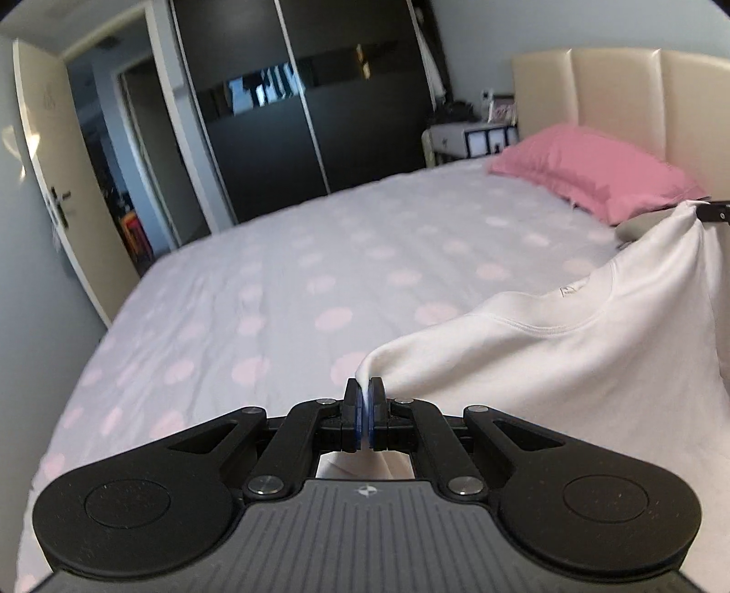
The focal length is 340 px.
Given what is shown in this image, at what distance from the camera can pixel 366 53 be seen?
1834mm

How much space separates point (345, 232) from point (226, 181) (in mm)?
1526

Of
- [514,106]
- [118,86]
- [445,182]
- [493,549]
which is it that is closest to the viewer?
[493,549]

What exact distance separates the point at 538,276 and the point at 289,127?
198.4cm

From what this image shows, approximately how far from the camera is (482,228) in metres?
0.830

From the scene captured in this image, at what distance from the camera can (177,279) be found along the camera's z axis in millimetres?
1048

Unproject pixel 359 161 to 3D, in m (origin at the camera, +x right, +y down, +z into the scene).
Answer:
(-0.064, -1.009, 2.202)

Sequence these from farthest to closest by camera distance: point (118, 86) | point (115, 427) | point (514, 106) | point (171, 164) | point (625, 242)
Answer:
1. point (171, 164)
2. point (118, 86)
3. point (514, 106)
4. point (625, 242)
5. point (115, 427)

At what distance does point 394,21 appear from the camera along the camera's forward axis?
5.695 ft

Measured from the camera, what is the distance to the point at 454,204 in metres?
1.027

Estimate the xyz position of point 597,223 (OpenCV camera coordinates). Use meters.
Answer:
(0.609, -0.228, 0.747)

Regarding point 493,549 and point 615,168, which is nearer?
point 493,549

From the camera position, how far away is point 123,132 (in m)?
2.302

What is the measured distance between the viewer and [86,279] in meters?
1.377

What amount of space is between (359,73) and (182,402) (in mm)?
2232

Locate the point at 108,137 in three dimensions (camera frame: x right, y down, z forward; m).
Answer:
(-2.698, -1.771, 2.457)

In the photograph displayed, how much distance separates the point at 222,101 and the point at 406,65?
1.264 m

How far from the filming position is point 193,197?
342.2 cm

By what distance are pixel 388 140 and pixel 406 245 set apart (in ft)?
5.472

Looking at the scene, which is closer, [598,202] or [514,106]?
[598,202]

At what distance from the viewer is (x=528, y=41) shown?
3.942 ft

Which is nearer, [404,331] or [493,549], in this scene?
[493,549]

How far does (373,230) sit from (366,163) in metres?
1.468
